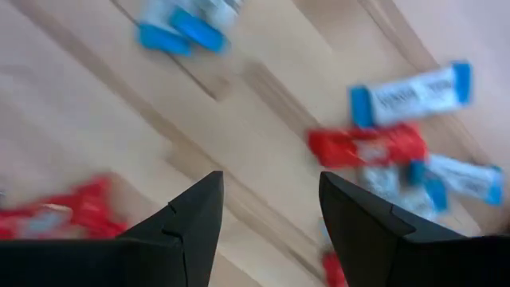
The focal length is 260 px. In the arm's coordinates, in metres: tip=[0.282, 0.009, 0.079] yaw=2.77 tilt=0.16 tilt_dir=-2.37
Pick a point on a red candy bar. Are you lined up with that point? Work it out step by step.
Red candy bar: at (356, 147)
Where the gripper would land: (259, 142)
Offset right in the image ≈ 0.072 m
Offset up in the image ≈ -0.002 m
Image right, in the arm's axes = (cos(yaw), sin(yaw)) = (cos(2.77), sin(2.77)) = (-0.932, 0.363)
Image up, in the arm's axes = (-sin(yaw), cos(yaw)) = (-0.363, -0.932)
Move = offset right * image right + offset up * image up = 0.072 * (-0.932, 0.363) + (-0.002) * (-0.363, -0.932) = (-0.066, 0.028) m
Goal = tip + move = (0.282, 0.009) + (-0.066, 0.028) = (0.216, 0.037) m
Length of the move = sqrt((-0.066)^2 + 0.028^2) = 0.072 m
Lined up (within 0.02 m)? 0.072 >= 0.02, so no
